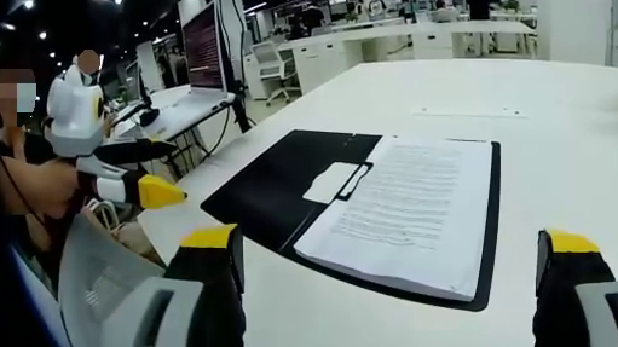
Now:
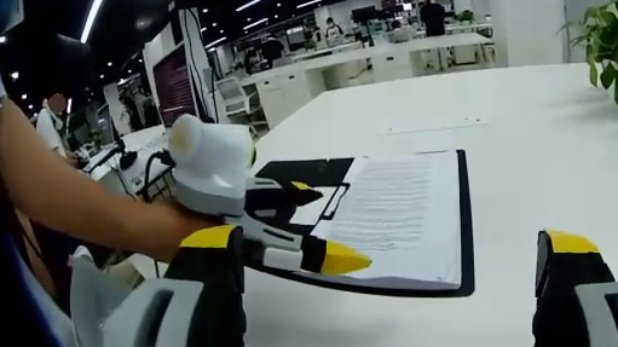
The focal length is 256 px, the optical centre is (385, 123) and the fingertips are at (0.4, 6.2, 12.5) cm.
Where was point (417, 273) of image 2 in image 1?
[430, 278]
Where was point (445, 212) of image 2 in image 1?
[470, 210]
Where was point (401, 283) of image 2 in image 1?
[412, 286]
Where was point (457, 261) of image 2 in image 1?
[475, 270]
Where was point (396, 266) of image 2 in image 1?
[408, 266]
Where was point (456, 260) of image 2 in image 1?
[474, 268]
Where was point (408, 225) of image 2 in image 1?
[428, 219]
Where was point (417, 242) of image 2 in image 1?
[436, 241]
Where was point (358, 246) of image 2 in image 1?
[371, 236]
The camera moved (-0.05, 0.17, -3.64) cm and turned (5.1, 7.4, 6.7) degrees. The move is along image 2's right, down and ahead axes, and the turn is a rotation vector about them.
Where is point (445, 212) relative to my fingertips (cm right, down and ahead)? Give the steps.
Match in image 1: (470, 210)
Lens distortion: small
Corrected for the turn = (470, 210) rotated by (-5.1, -7.4, -6.7) degrees = (448, 224)
Disparity in y = 224 − 212 = 12 px
Pixels from centre = 224 − 123 = 101 px
Depth = (focal length × move down − pixels from centre × move ahead) ÷ disparity = (256 × 0.17 − 101 × (-3.64)) ÷ 12 = (43.52 − (-367.64)) ÷ 12 = 411.16 ÷ 12 = 34.3 cm
Right of the camera ≈ 8.6 cm
Down from the camera ≈ 12.8 cm
From the fingertips = (right, down, depth) − fingertips = (8.6, 12.8, 34.3) − (0.4, 6.2, 12.5) = (8.2, 6.6, 21.8) cm
If I closed now, would that point be between the fingertips? no
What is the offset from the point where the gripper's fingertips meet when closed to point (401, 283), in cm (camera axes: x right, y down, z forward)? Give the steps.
Match in image 1: (412, 286)
Lens distortion: significant, but it mostly cancels in the depth
Corrected for the turn = (412, 286) rotated by (-5.1, -7.4, -6.7) degrees = (401, 315)
Disparity in y = 315 − 283 = 32 px
Pixels from centre = 315 − 123 = 192 px
Depth = (focal length × move down − pixels from centre × move ahead) ÷ disparity = (256 × 0.17 − 192 × (-3.64)) ÷ 32 = (43.52 − (-698.88)) ÷ 32 = 742.4 ÷ 32 = 23.2 cm
Right of the camera ≈ 1.7 cm
Down from the camera ≈ 17.0 cm
From the fingertips = (right, down, depth) − fingertips = (1.7, 17.0, 23.2) − (0.4, 6.2, 12.5) = (1.3, 10.8, 10.7) cm
If I closed now, would that point be between the fingertips? no
